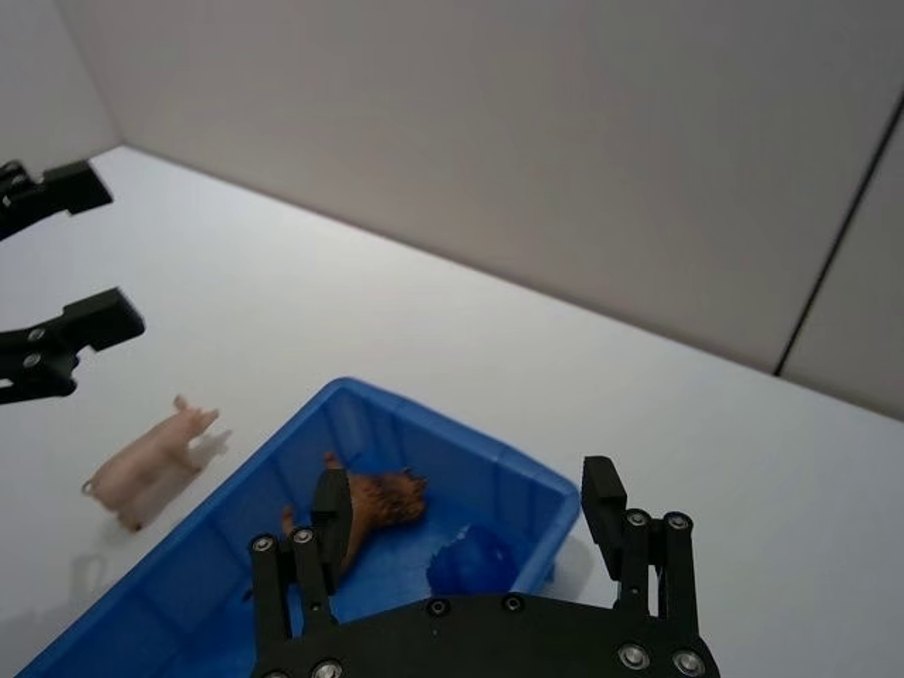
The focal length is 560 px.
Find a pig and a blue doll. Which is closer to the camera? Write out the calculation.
Pig: at (149, 464), depth ≈ 36.8 cm
Blue doll: at (473, 561), depth ≈ 30.5 cm
Depths: 30.5 < 36.8
Closer to the camera: blue doll
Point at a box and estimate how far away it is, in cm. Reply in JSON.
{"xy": [455, 425], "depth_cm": 33.3}
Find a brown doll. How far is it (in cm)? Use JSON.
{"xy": [370, 503], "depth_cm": 34.3}
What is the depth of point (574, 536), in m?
0.352
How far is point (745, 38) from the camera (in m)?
0.328
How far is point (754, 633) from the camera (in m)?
0.303
